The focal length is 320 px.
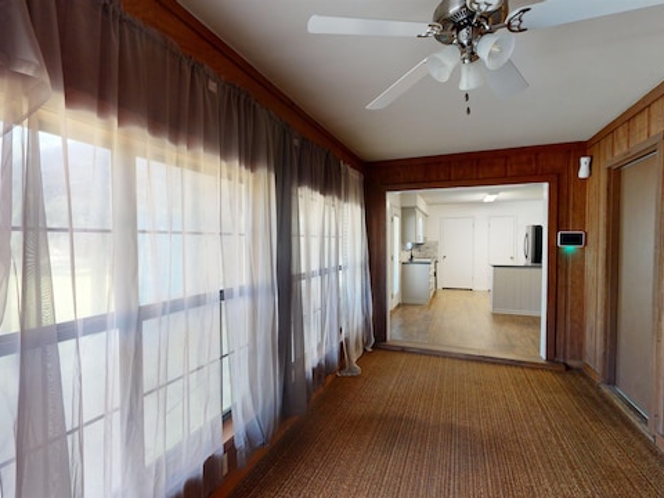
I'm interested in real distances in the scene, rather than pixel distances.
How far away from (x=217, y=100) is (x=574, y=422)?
10.7ft

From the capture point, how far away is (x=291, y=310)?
2216 millimetres

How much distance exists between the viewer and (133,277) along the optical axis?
1125mm

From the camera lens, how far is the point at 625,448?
2.16 metres

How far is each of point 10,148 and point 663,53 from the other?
296 centimetres

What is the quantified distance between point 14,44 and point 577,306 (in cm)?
448

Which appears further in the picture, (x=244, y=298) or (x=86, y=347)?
(x=244, y=298)

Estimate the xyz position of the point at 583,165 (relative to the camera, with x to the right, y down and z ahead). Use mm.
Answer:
(2567, -857, 3330)

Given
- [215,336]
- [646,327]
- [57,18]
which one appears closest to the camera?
[57,18]

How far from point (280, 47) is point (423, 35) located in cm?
84

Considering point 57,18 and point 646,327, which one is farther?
point 646,327

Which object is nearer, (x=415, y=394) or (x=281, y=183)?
(x=281, y=183)

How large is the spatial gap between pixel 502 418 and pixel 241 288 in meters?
2.25

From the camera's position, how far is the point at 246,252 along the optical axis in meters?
1.76

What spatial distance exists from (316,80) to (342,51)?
368 mm

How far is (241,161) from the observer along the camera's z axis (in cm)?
172

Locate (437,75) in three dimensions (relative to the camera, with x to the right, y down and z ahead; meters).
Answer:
(0.44, -0.72, 1.33)

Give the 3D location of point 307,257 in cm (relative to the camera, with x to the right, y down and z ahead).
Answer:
(-19, 7, 249)

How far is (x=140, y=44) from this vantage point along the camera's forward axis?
1.18m

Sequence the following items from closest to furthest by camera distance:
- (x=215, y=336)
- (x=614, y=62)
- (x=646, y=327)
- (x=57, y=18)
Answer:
(x=57, y=18), (x=215, y=336), (x=614, y=62), (x=646, y=327)

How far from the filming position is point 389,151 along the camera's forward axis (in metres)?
3.71

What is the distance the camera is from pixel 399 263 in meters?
6.68

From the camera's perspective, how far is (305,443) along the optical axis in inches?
87.0
